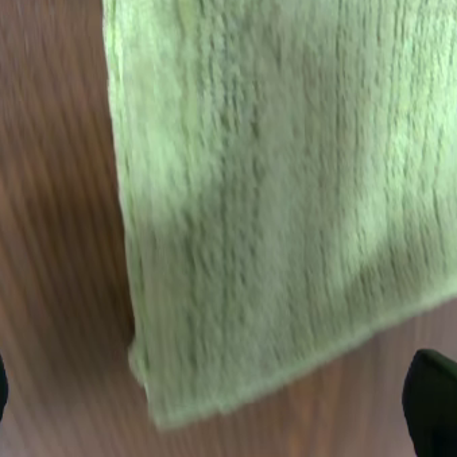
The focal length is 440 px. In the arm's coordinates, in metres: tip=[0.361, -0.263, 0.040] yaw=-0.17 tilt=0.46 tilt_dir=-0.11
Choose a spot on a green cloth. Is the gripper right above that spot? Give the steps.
Green cloth: at (314, 95)
Spot straight below the gripper: (128, 265)
Offset right in the picture ≈ 0.062 m
Offset up in the picture ≈ 0.048 m
Picture right, in the arm's axes = (cos(yaw), sin(yaw)) = (cos(-0.17), sin(-0.17)) = (0.986, -0.169)
Picture up, in the arm's axes = (-sin(yaw), cos(yaw)) = (0.169, 0.986)
Move = offset right × picture right + offset up × picture up = 0.062 × (0.986, -0.169) + 0.048 × (0.169, 0.986) = (0.069, 0.037) m
Target = tip + move = (0.361, -0.263) + (0.069, 0.037) = (0.430, -0.226) m
Distance to move = √(0.069² + 0.037²) = 0.078 m
Lined up (within 0.02 m)? 0.078 ≥ 0.02, so no
